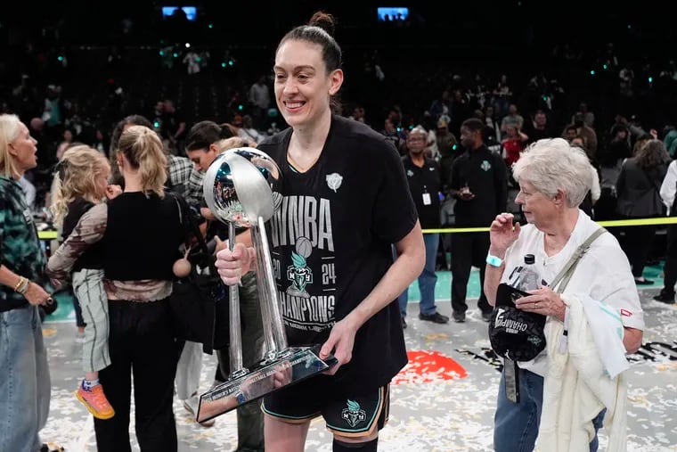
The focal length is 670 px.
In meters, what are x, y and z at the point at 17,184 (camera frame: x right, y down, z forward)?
(-1.44, -0.18, 3.02)

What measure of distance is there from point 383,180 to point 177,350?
154 cm

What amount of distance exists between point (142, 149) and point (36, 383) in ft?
4.00

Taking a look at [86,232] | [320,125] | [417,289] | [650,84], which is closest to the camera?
[320,125]

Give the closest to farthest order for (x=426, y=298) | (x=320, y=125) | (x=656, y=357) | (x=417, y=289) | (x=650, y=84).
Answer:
(x=320, y=125)
(x=656, y=357)
(x=426, y=298)
(x=417, y=289)
(x=650, y=84)

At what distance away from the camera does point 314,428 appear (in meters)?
3.79

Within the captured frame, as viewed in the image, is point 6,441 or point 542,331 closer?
point 542,331

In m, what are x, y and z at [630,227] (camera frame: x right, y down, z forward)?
(3.21, 0.02, 7.40)

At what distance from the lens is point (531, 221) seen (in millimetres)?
2350

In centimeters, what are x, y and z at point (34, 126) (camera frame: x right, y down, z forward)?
(-494, -162, 1094)

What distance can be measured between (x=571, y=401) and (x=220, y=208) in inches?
51.2

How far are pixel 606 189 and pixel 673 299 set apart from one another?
1.72m

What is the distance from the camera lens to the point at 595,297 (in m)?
2.16

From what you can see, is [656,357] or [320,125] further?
[656,357]

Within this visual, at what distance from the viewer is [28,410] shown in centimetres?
304

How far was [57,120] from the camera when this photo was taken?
1219 cm

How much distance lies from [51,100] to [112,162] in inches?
384

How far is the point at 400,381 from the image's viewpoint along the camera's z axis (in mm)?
4461

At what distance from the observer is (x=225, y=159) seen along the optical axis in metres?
1.70

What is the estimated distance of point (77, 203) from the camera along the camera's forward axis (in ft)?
10.2

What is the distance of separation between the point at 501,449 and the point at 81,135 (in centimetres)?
923

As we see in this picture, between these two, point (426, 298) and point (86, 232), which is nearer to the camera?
point (86, 232)

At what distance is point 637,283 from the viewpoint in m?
7.10
